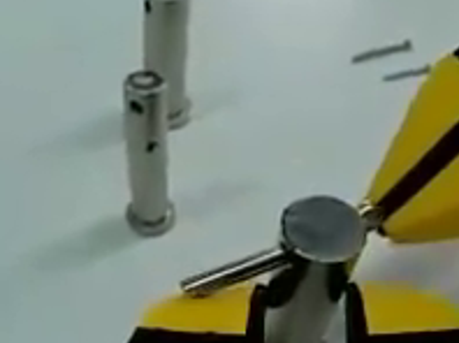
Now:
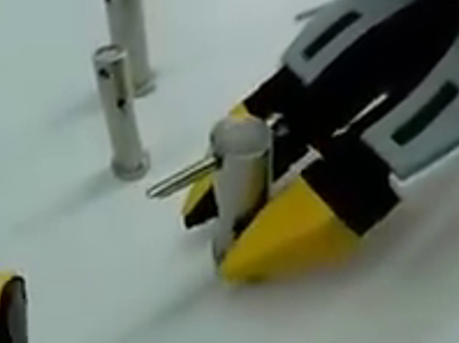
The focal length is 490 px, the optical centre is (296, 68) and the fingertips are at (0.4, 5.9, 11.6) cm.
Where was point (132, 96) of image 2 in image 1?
[165, 135]
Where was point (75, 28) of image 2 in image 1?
[102, 35]
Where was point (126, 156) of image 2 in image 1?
[146, 204]
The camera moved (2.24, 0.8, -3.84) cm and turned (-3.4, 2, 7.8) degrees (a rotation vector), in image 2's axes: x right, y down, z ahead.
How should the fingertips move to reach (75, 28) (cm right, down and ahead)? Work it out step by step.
In image 1: (102, 35)
Lens distortion: too large to triangulate
Depth by eye ~ 31.4 cm
Right of the camera ~ -15.3 cm
Down from the camera ~ -2.7 cm
From the fingertips = (right, down, depth) - fingertips = (-15.3, -2.7, 31.4) - (0.4, 5.9, 11.6) = (-15.7, -8.6, 19.8) cm
Between the fingers? no
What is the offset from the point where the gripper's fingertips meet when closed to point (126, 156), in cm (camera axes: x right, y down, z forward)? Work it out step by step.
In image 1: (146, 204)
Lens distortion: too large to triangulate
Depth by eye ~ 20.4 cm
Right of the camera ~ -7.5 cm
Down from the camera ~ 3.9 cm
From the fingertips = (right, down, depth) - fingertips = (-7.5, 3.9, 20.4) - (0.4, 5.9, 11.6) = (-7.9, -2.0, 8.8) cm
Between the fingers? no
